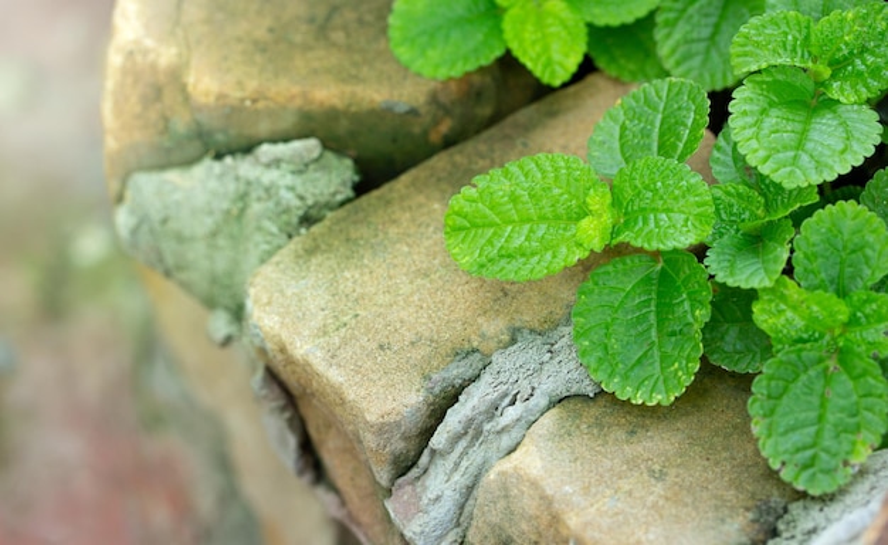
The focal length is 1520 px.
What's the depth of the point at (x=311, y=288) in this frame?
A) 0.17 metres
B) 0.37 metres
-> B
please estimate depth for the green leaf at (x=528, y=219)
A) 0.34 metres
B) 0.13 metres
C) 0.21 metres
D) 0.57 metres
-> A
So how far away from us is the stone block at (x=407, y=297) in this picture?
A) 0.66 metres
B) 0.36 metres
-> B
depth from camera for the point at (x=345, y=222)
A) 1.37 metres
B) 0.39 metres
C) 0.20 metres
D) 0.73 metres
-> B
